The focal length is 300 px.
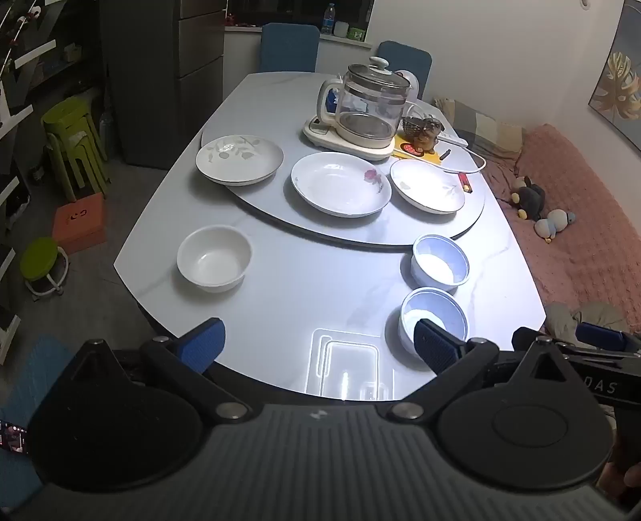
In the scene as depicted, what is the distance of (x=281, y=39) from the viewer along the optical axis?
1485 mm

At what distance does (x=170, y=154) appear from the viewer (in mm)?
1686

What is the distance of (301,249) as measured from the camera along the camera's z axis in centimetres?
52.9

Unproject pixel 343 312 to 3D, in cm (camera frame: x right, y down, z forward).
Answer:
(3.7, 9.4, 46.1)

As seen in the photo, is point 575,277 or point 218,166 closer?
point 218,166

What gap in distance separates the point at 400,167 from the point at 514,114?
1836 mm

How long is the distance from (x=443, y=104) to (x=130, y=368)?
84.40 inches

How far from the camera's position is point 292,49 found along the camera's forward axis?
5.053ft

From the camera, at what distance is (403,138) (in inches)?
33.16

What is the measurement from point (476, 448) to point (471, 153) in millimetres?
1095

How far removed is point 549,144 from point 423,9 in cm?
123.9

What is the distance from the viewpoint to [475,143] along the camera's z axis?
5.686ft

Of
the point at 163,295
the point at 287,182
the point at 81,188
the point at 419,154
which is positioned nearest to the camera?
the point at 163,295

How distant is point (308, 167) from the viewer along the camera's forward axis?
2.007 ft

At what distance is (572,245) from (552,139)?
0.849 meters

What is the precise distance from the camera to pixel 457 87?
1.697 meters

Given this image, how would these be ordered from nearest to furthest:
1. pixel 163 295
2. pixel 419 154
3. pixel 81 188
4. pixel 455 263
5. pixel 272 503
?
1. pixel 272 503
2. pixel 163 295
3. pixel 455 263
4. pixel 419 154
5. pixel 81 188

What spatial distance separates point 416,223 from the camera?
1.955ft

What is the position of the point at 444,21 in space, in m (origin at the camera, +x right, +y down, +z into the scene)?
(0.799, -1.478, 1.367)

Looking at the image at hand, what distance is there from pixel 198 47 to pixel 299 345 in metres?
1.732

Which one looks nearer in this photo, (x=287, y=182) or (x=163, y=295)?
(x=163, y=295)

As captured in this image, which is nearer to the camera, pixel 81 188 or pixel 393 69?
pixel 81 188

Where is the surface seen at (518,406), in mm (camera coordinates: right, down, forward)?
(47, 36, 52)
